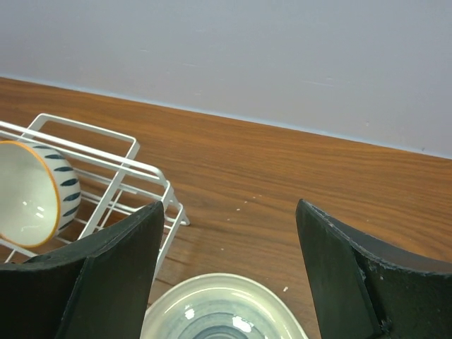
**Given the gripper's current pointing direction, how far ahead of the fingertips is the dish rack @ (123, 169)?**
roughly 9.5 cm

**By how much, and which way, is the dish rack off to the side of the gripper?**
10.5 cm left

**Quick check: fingertips to the white bowl @ (39, 186), along the approach axis, how far?**
roughly 10.7 cm

